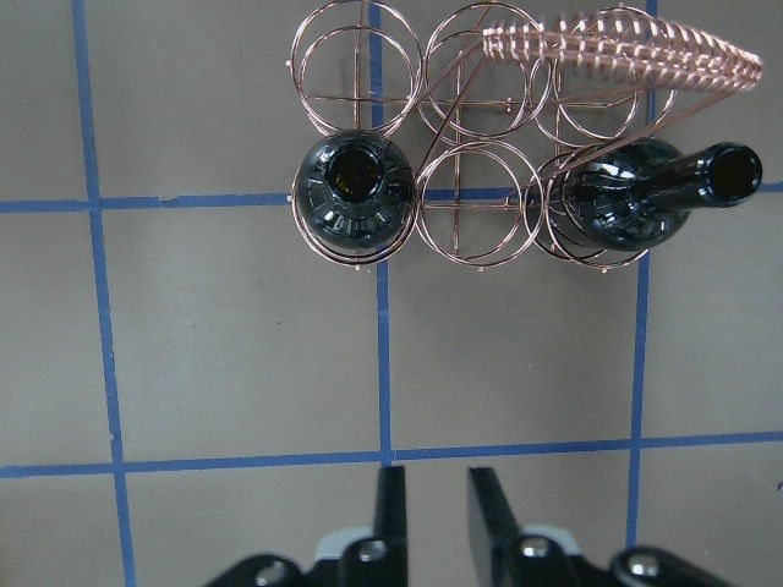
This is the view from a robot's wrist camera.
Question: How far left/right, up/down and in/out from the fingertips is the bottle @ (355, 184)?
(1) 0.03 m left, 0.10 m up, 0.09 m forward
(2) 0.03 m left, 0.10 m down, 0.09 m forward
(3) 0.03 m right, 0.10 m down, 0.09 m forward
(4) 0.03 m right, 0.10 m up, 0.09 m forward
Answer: (1)

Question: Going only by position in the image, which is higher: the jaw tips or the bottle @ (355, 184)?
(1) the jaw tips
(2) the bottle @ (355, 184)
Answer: (2)

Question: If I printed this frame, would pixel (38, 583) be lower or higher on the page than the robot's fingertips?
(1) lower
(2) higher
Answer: (1)

